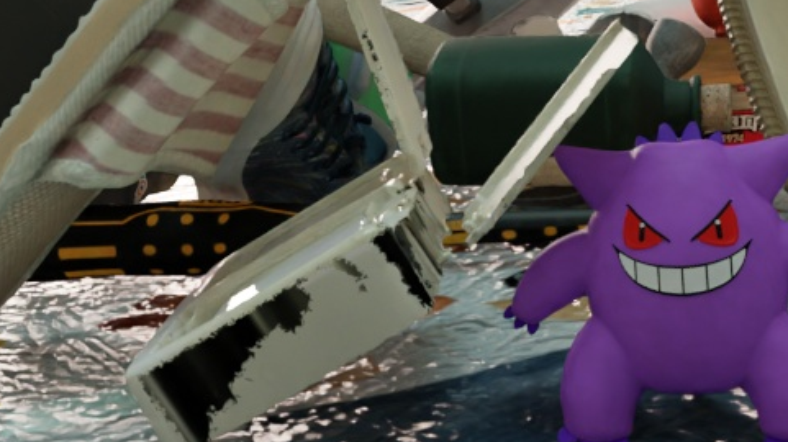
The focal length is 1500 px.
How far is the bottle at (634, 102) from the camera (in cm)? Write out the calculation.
Edge pixels: (427, 127), (701, 88)
Actual size: about 12.4 cm
Apparent size = sqrt((701 - 427)^2 + (127 - 88)^2) = 277 px
Distance from the camera = focal length * actual size / apparent size = 1500 * 12.4 / 277 = 67.1 cm
